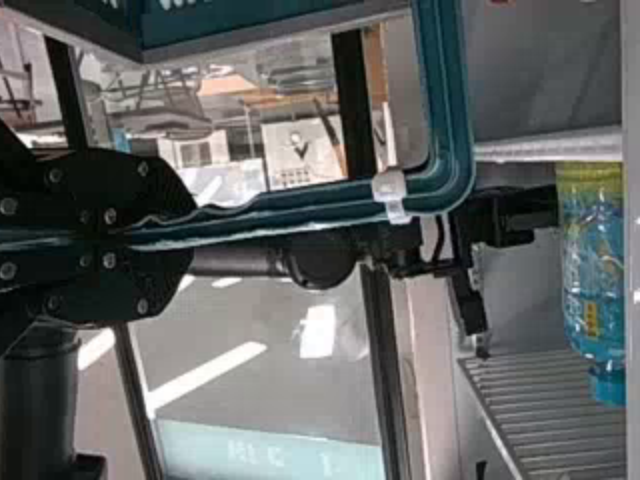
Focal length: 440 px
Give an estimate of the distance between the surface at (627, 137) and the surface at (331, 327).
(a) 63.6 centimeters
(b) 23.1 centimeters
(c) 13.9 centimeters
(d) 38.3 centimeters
(a)
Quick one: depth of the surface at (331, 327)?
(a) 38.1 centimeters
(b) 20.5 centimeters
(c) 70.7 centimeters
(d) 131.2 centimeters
(c)
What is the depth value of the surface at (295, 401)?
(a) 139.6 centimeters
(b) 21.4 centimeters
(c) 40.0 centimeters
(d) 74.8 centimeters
(d)
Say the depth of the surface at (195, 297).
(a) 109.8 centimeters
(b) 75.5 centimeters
(b)
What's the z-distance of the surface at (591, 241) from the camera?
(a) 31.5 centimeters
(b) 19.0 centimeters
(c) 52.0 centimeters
(a)
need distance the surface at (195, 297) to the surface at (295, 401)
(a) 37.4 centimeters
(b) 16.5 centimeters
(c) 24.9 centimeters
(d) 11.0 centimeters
(c)
